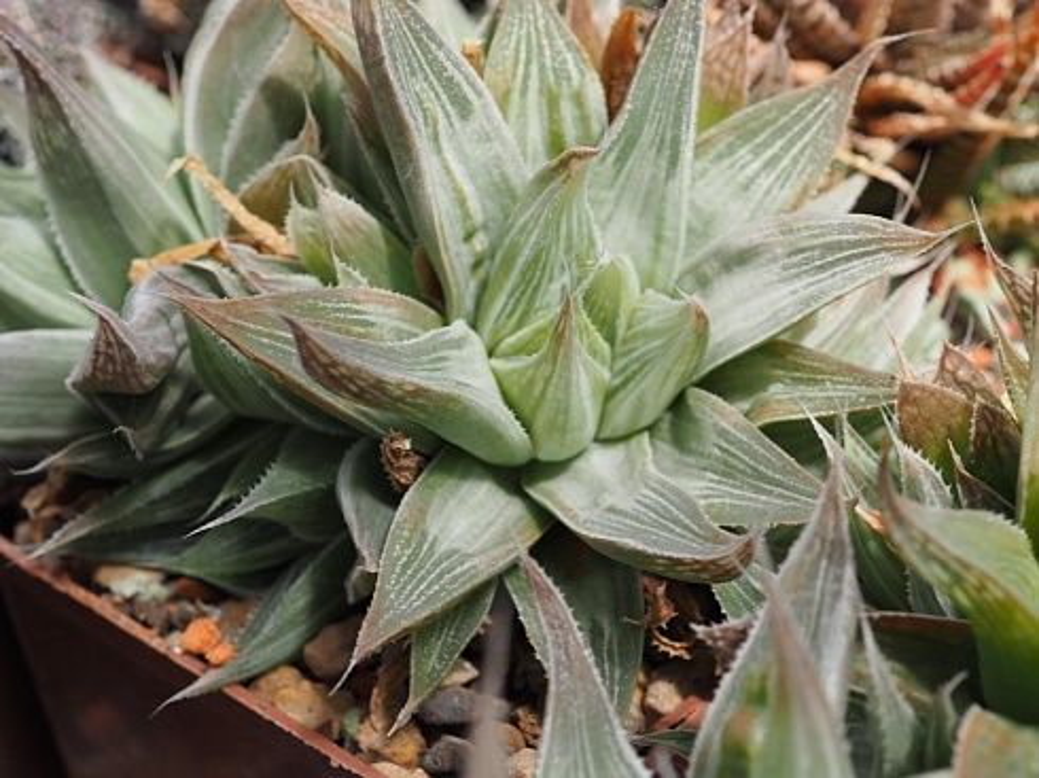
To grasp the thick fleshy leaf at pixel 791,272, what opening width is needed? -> Roughly 1.1 cm.
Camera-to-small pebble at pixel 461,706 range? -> Somewhere near 20.0 cm.
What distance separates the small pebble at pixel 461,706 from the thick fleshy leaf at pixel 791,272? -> Around 6.1 cm, point to point.
